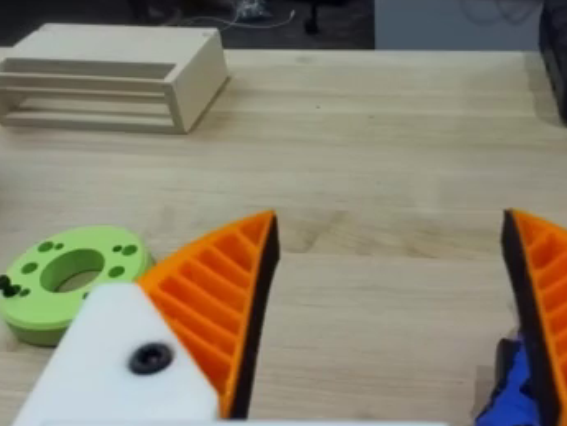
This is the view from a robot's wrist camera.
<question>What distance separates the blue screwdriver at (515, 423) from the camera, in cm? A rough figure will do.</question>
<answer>25 cm</answer>
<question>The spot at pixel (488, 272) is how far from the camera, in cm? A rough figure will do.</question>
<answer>37 cm</answer>
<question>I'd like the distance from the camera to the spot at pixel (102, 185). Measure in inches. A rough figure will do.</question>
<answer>20 in</answer>
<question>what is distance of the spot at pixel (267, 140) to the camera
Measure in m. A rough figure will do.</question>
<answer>0.52 m</answer>
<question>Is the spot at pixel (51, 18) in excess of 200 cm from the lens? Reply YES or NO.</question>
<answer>NO</answer>
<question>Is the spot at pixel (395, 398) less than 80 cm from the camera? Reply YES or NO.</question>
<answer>YES</answer>
